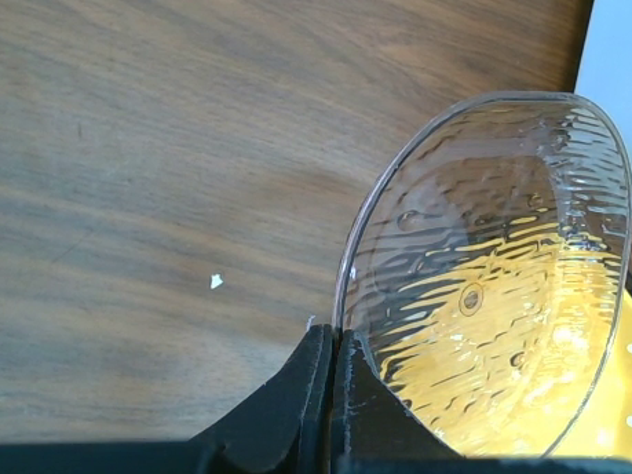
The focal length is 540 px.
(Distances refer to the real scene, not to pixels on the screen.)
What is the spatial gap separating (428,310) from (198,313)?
0.138 metres

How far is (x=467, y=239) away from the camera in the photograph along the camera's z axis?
17.3 cm

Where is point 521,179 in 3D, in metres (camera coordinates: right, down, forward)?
(0.070, -0.019, 0.178)

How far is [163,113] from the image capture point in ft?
0.875

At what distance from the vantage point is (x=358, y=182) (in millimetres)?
297

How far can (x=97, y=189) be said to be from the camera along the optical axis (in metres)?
0.258

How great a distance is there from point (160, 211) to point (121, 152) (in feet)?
0.106

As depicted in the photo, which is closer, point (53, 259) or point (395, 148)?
point (53, 259)

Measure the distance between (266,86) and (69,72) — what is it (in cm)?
9.0

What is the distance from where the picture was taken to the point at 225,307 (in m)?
0.274

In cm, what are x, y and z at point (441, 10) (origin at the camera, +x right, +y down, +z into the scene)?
(7.4, -13.4, 31.4)

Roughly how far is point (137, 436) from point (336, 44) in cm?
22.4

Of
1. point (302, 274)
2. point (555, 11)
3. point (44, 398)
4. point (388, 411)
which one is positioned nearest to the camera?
point (388, 411)

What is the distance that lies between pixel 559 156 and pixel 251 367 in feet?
0.592

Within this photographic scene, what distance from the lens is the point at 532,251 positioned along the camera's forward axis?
18.6 centimetres

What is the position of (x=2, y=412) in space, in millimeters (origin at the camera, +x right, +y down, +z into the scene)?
(-137, 77, 245)

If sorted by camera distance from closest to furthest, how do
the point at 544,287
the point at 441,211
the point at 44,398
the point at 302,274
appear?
the point at 441,211
the point at 544,287
the point at 44,398
the point at 302,274

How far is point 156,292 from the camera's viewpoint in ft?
0.868

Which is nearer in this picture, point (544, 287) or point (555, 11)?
point (544, 287)

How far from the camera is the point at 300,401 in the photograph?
93mm

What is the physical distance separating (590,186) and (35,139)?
23.4cm

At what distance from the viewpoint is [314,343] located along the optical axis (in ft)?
0.417

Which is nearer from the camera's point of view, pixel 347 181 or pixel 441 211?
pixel 441 211
